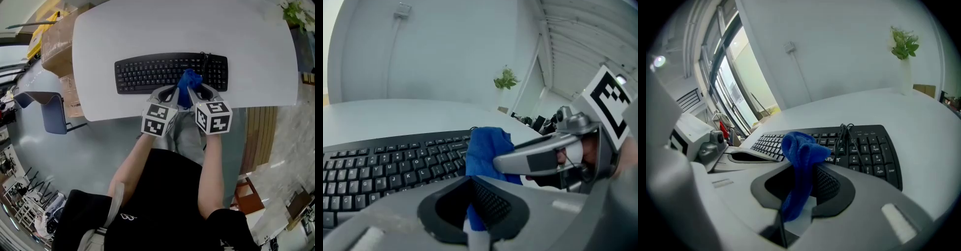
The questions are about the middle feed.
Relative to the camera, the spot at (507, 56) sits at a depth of 95.4 cm.
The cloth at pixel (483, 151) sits 11.5 cm from the camera.
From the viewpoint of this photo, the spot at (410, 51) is 35.3 cm away.
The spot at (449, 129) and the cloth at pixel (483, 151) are 17.7 cm apart.
